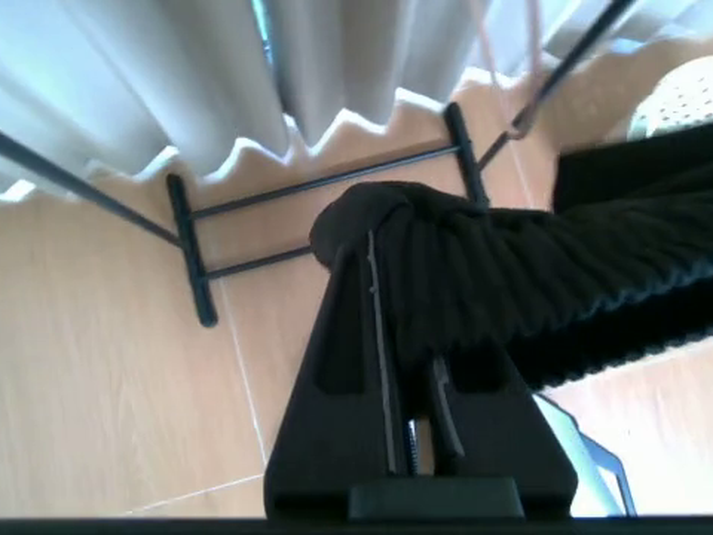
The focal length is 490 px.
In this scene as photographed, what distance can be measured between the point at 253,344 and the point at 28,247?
2.128 ft

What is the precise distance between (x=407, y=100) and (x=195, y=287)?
2.482ft

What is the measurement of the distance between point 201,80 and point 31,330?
794 mm

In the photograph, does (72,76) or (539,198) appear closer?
(72,76)

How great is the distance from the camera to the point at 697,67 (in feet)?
3.36

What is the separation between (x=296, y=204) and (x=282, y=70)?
1.382ft

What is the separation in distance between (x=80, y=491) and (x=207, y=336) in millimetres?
474

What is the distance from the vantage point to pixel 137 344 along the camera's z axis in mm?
1222

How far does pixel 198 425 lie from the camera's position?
1.20m

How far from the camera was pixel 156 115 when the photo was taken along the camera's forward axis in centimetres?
90.9

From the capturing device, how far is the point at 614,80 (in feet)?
4.44

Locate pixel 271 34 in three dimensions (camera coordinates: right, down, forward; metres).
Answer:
(-0.144, -0.392, 0.812)

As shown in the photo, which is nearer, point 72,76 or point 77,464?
point 72,76

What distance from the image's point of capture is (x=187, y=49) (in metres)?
0.84

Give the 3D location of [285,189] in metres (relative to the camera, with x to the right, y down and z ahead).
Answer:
(-0.187, -0.207, 1.279)

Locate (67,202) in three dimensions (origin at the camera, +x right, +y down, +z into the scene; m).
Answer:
(-0.771, -0.173, 1.280)

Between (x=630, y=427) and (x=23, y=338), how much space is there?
5.124 feet

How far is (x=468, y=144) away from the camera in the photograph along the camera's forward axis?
1.29 m

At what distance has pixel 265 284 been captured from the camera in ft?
4.11

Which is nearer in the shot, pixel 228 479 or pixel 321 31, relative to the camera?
pixel 321 31

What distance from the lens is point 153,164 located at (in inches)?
49.37
